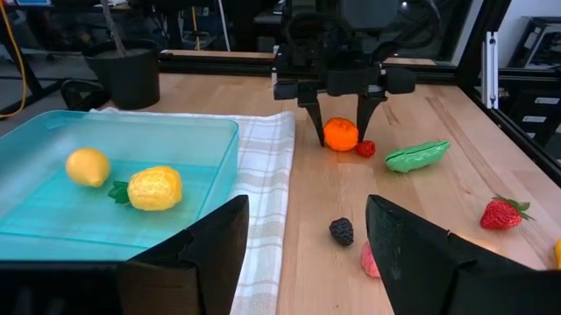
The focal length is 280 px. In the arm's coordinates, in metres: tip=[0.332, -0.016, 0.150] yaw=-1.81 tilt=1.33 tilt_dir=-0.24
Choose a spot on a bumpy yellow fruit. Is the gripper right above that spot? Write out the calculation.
Bumpy yellow fruit: at (155, 187)
Going straight down, the gripper lands: below the picture
Offset right in the picture ~ -0.137 m
Offset up in the picture ~ 0.139 m
Picture right, in the arm's axes = (cos(yaw), sin(yaw)) = (cos(-1.81), sin(-1.81)) = (-0.237, -0.972)
Picture up, in the arm's axes = (-sin(yaw), cos(yaw)) = (0.972, -0.237)
Move = offset right * picture right + offset up * picture up = -0.137 * (-0.237, -0.972) + 0.139 * (0.972, -0.237) = (0.168, 0.100) m
New position = tip + move = (0.332, -0.016) + (0.168, 0.100) = (0.500, 0.084) m
Length of the move = sqrt(0.168**2 + 0.100**2) = 0.196 m
Lined up (within 0.02 m)? 0.196 >= 0.02, so no
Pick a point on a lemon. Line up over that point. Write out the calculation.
Lemon: at (88, 166)
Going straight down, the gripper lands: below the picture
Offset right in the picture ~ -0.230 m
Offset up in the picture ~ 0.178 m
Picture right, in the arm's axes = (cos(yaw), sin(yaw)) = (cos(-1.81), sin(-1.81)) = (-0.237, -0.972)
Picture up, in the arm's axes = (-sin(yaw), cos(yaw)) = (0.972, -0.237)
Move = offset right * picture right + offset up * picture up = -0.230 * (-0.237, -0.972) + 0.178 * (0.972, -0.237) = (0.228, 0.181) m
New position = tip + move = (0.332, -0.016) + (0.228, 0.181) = (0.560, 0.165) m
Length of the move = sqrt(0.228**2 + 0.181**2) = 0.291 m
Lined up before moving (within 0.02 m)? 0.291 >= 0.02, so no
